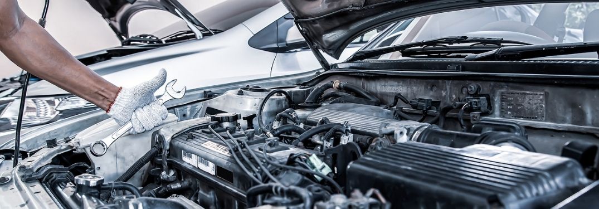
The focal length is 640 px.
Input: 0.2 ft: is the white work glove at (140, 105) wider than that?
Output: Yes.
